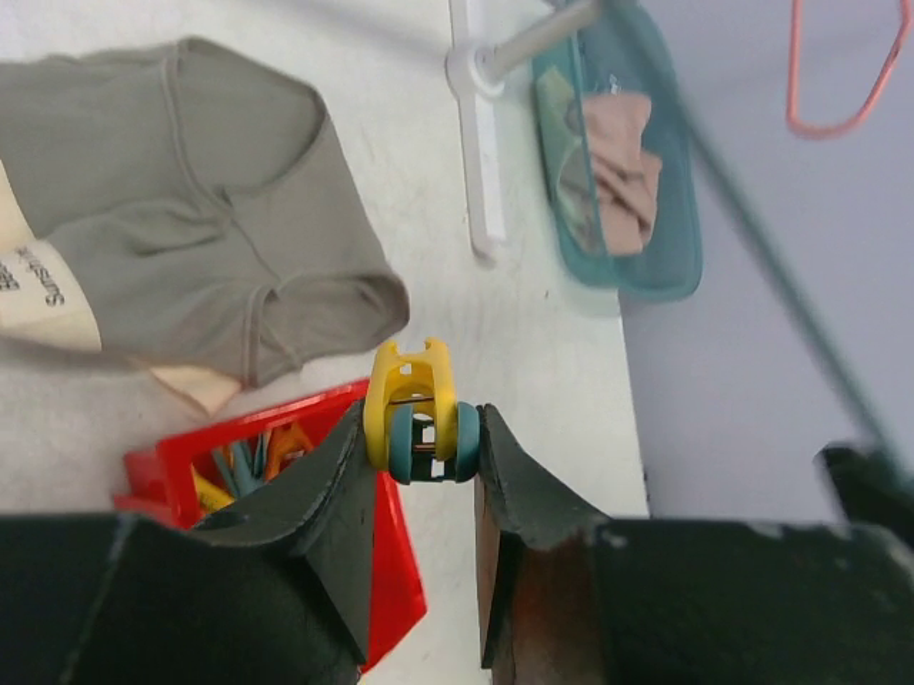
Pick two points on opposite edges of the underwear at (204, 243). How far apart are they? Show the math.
True span ≈ 22.5 cm
Opposite edges: (204, 40), (204, 406)
Span in the image = 406 − 40 = 366 px
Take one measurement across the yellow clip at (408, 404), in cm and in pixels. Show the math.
True span ≈ 2.1 cm
Opposite edges: (365, 407), (456, 401)
Span in the image = √((456 − 365)² + (407 − 401)²) = 91 px
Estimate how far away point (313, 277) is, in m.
0.38
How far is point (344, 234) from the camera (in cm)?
39.9
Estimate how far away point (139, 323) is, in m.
0.25
